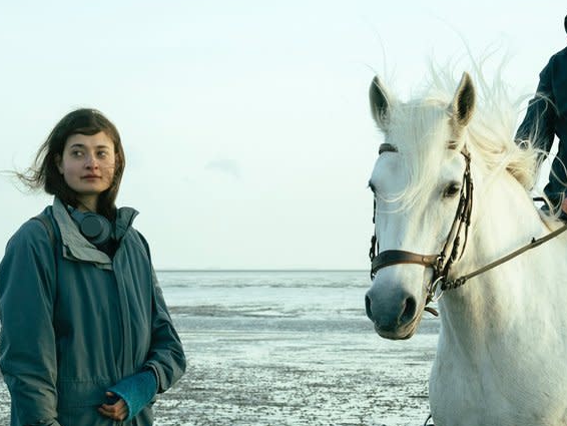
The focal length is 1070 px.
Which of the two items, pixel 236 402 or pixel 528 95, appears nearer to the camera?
pixel 528 95

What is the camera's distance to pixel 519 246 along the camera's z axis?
432 centimetres

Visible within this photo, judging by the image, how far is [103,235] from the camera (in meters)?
3.87

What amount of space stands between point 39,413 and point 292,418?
29.6 feet

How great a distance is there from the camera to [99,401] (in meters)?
3.70

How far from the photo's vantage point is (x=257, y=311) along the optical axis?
40.2 meters

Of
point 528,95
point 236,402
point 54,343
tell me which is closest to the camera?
point 54,343

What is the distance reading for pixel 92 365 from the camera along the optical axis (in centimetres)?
373

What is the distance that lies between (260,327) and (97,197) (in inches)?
1051

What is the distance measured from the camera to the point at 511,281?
4.25m

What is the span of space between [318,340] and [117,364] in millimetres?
21668

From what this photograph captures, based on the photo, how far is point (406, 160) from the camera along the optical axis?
3825 mm

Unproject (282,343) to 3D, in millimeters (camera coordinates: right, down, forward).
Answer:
(-11, 2977, 24269)

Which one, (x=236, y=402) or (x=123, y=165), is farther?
(x=236, y=402)

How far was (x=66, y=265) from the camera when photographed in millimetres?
3746

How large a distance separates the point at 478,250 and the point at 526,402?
63 cm

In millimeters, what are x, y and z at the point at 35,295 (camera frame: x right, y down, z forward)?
(-847, 280, 3620)

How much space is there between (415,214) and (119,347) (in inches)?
45.5

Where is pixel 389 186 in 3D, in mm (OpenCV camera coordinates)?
(374, -92, 3799)

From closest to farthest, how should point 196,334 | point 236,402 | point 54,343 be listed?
point 54,343 < point 236,402 < point 196,334

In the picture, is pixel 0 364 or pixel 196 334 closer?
pixel 0 364

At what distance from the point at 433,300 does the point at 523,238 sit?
584 mm

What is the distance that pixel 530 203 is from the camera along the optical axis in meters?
4.47
